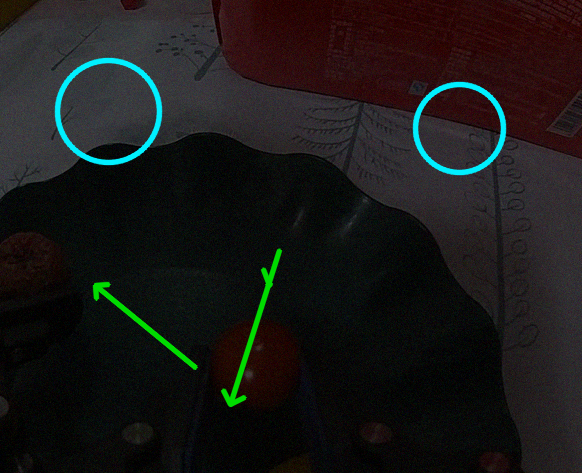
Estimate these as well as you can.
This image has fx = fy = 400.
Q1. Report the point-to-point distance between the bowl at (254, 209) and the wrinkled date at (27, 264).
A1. around 91 mm

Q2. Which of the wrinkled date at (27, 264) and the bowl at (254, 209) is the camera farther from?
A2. the bowl

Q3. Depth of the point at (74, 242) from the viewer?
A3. around 152 mm

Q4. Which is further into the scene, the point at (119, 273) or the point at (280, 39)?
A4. the point at (280, 39)

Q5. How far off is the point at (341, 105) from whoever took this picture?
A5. around 220 mm

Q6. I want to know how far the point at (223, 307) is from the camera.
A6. around 149 mm

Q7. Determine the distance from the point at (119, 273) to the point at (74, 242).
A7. around 25 mm

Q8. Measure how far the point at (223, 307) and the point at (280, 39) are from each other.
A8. around 136 mm

